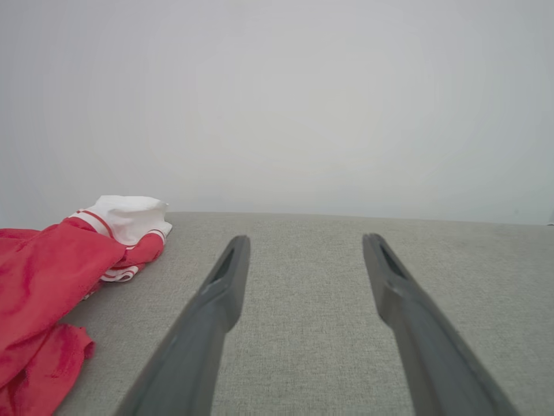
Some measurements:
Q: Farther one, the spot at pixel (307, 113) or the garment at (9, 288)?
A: spot at pixel (307, 113)
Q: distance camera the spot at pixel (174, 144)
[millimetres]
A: 574
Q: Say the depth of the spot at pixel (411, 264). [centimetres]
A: 29.9
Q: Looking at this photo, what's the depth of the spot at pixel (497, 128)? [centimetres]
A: 54.6
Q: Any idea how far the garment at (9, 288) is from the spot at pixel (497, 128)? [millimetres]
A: 795
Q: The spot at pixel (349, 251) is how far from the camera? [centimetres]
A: 32.5
